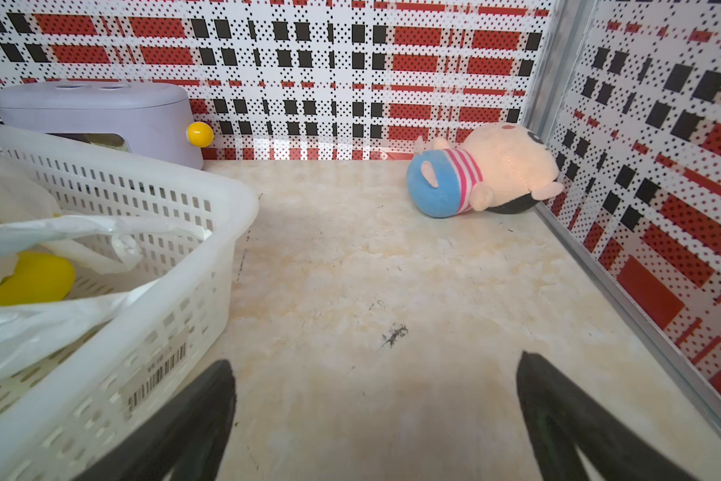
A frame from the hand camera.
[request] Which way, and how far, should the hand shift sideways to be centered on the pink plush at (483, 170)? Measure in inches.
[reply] Right: 5 in.
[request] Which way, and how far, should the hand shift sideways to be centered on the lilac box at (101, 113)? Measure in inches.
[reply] Left: 12 in.
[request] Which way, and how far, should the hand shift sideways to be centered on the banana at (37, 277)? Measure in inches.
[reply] Left: 9 in.
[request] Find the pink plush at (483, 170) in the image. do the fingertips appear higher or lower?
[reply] Lower.
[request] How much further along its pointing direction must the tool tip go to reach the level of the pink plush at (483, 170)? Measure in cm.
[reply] 26 cm.
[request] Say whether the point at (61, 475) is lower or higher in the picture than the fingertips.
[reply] Lower.
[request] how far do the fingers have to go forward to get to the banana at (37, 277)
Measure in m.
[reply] 0.09 m.
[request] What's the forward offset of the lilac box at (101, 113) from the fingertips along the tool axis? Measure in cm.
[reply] 28 cm.
